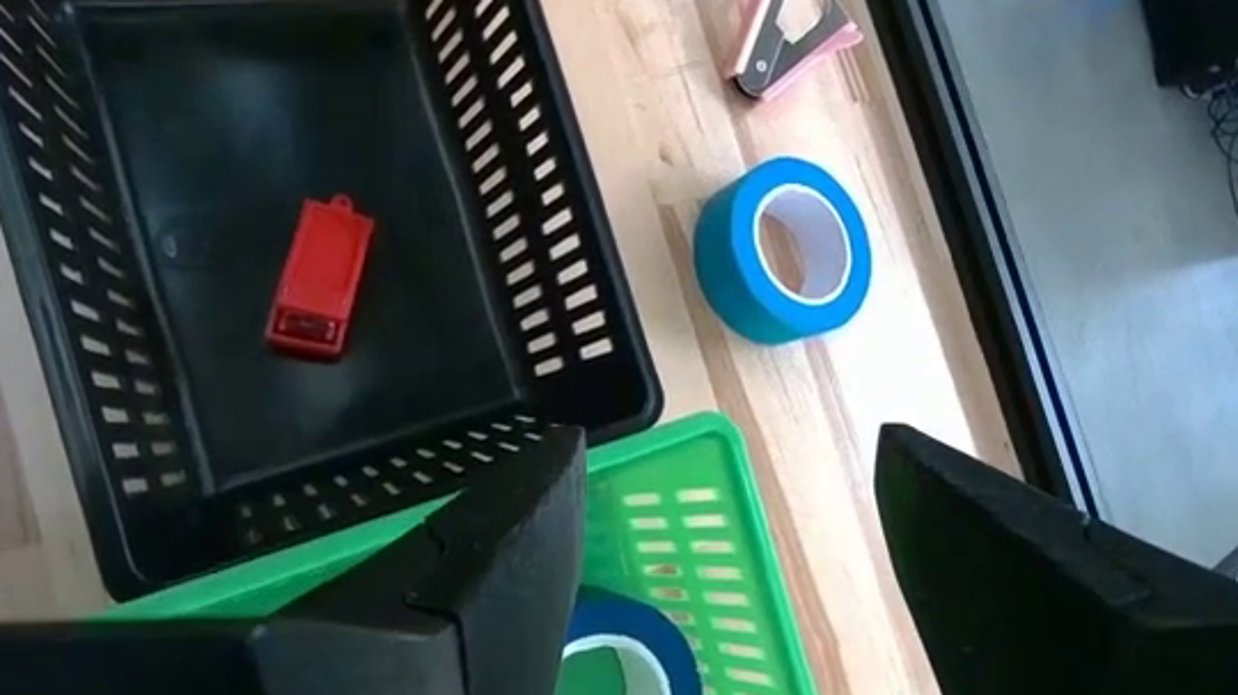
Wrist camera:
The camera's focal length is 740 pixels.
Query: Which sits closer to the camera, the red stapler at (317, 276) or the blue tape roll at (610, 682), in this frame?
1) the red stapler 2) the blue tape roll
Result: 1
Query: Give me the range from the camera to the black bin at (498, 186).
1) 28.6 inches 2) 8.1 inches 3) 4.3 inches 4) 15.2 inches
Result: 2
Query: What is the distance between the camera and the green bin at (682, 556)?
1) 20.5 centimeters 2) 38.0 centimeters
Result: 1
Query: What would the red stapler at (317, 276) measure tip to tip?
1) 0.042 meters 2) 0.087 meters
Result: 1
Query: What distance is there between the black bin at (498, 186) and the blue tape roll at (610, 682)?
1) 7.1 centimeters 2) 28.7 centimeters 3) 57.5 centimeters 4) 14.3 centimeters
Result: 4
